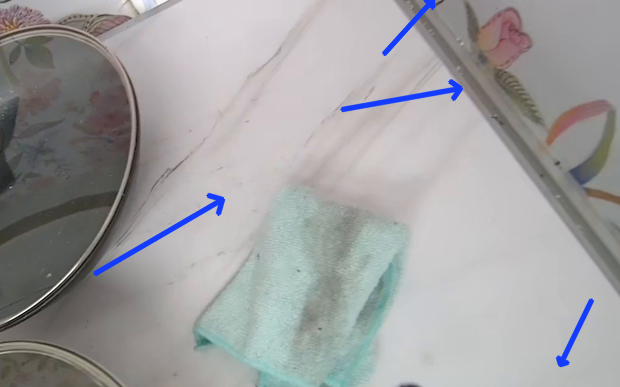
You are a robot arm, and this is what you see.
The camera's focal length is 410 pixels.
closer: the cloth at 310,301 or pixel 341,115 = The cloth at 310,301
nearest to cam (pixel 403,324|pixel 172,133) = Pixel 403,324
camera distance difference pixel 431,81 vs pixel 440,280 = 6cm
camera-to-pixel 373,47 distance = 46cm
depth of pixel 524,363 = 35cm
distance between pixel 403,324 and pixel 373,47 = 25cm
